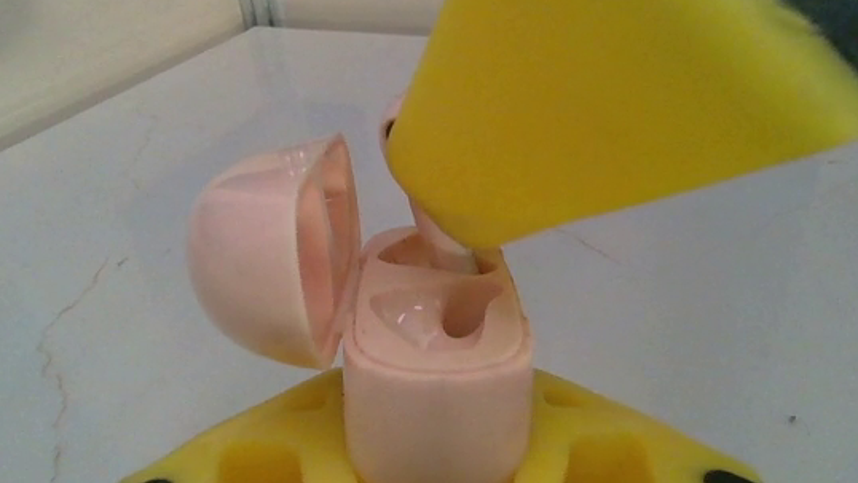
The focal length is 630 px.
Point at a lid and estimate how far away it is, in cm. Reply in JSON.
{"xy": [273, 244], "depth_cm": 6.1}
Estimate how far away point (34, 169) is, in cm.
47.0
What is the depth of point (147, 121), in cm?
53.1
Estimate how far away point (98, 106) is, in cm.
57.4
